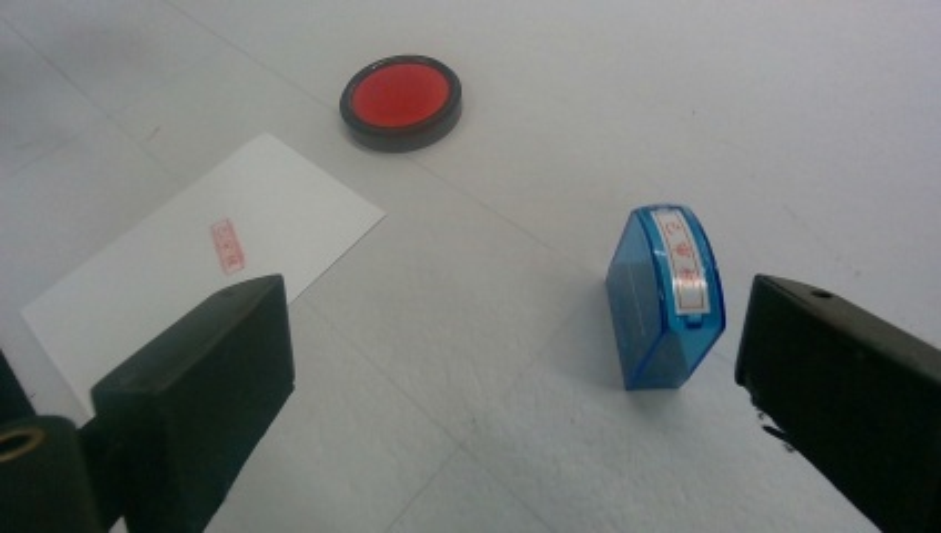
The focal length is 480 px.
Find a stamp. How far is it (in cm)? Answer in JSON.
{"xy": [666, 294], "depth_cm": 14.4}
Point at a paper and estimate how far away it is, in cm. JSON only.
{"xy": [200, 267], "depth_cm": 23.5}
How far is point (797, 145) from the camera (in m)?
0.242
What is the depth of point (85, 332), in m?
0.222
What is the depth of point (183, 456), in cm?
6.1
